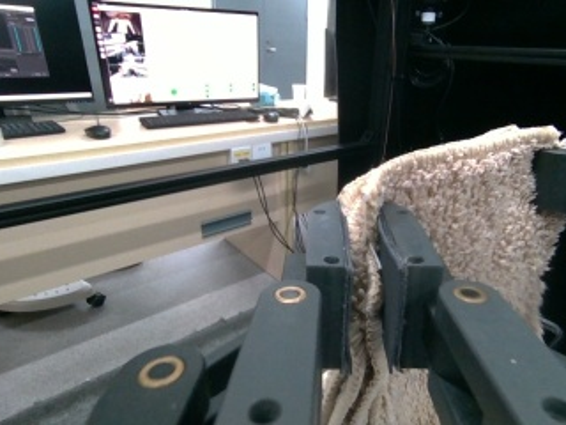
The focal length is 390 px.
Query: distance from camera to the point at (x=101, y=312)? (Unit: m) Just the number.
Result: 1.626
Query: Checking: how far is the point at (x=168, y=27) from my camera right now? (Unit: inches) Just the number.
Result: 57.4
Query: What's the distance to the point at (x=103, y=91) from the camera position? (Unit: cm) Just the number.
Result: 145.1
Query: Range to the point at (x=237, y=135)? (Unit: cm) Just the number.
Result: 137.0
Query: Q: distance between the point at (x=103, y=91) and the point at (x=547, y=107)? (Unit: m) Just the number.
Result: 1.462
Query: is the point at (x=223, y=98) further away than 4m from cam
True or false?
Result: False.
